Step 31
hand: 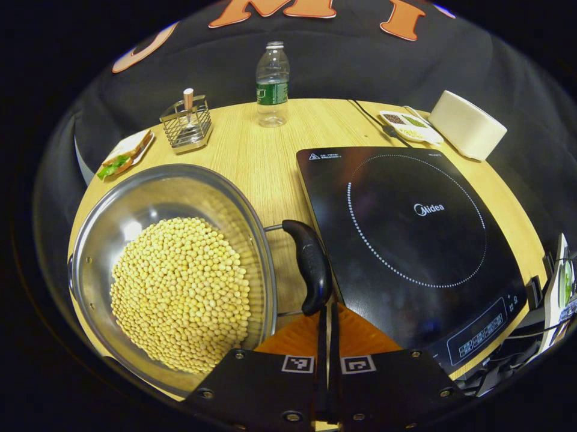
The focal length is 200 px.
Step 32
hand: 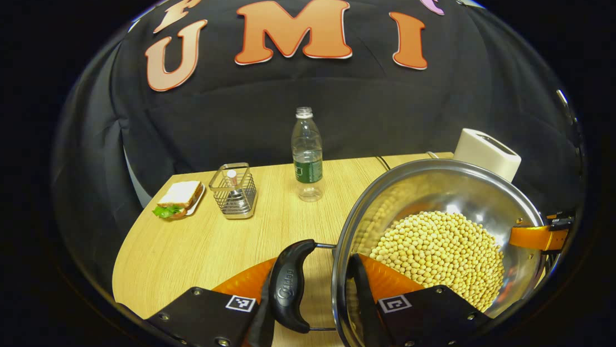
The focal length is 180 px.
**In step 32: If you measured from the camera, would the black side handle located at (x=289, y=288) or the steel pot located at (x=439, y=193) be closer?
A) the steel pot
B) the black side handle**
B

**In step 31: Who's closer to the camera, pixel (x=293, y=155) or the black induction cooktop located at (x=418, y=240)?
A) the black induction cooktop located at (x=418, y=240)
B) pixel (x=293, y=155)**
A

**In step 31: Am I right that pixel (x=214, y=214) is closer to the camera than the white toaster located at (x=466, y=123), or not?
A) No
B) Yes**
B

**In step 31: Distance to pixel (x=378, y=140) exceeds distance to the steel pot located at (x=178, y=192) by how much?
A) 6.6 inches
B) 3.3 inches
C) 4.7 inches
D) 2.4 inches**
C

